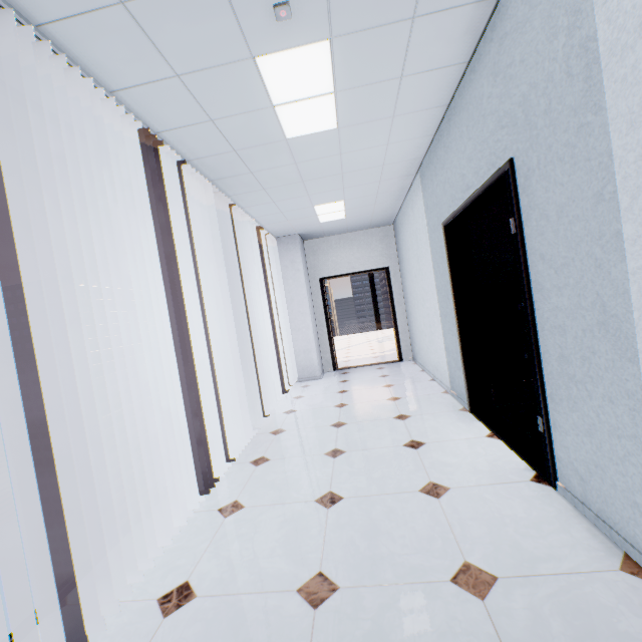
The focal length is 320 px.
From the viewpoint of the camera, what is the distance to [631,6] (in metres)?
1.12

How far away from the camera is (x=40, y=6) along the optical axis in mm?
1529

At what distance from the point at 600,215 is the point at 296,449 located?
2993 millimetres

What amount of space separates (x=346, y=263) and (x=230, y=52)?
535 cm

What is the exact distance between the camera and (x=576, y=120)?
1.45m

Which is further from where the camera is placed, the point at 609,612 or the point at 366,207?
the point at 366,207

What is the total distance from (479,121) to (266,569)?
10.6ft

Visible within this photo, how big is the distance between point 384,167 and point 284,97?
187cm

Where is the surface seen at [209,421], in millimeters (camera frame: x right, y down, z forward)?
(-1285, 1158, 3688)

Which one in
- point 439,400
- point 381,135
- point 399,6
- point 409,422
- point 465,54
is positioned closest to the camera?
point 399,6

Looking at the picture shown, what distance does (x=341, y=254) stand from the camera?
7168mm

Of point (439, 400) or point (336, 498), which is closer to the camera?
point (336, 498)

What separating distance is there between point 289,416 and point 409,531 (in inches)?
107

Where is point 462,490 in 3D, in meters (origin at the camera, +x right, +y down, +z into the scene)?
(0.98, 1.16, 2.21)

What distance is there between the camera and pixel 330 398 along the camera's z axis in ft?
16.4

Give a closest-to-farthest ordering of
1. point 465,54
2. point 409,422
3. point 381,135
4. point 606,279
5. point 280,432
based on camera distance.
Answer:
point 606,279 < point 465,54 < point 381,135 < point 409,422 < point 280,432

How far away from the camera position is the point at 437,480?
7.75 feet

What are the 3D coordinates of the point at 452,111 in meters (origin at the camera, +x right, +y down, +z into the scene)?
(1.16, -1.84, 2.82)

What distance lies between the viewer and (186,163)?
3.09m

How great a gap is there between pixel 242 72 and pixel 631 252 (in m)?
2.38

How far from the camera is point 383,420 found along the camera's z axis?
3729 mm

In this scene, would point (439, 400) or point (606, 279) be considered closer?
point (606, 279)

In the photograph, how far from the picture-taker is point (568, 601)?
1.35 metres
